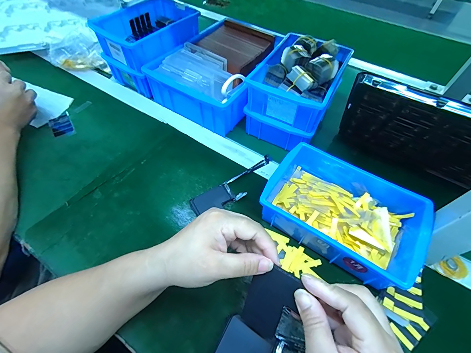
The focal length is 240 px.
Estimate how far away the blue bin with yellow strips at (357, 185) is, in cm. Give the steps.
Edges: (268, 179), (426, 258)
Real size ≈ 26.0 cm
Size in the image = √((426 − 268)² + (258 − 179)²) = 177 px
Distance = focal length × real size / size in the image = 240 × 26.0 / 177 = 35.3 cm
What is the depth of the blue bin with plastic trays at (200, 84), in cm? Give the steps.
Edges: (141, 68), (243, 113)
Real size ≈ 24.8 cm
Size in the image = √((243 − 141)² + (113 − 68)²) = 111 px
Distance = focal length × real size / size in the image = 240 × 24.8 / 111 = 53.6 cm
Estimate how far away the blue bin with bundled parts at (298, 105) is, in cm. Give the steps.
Edges: (340, 44), (301, 130)
Real size ≈ 17.3 cm
Size in the image = √((340 − 301)² + (130 − 44)²) = 94 px
Distance = focal length × real size / size in the image = 240 × 17.3 / 94 = 44.2 cm
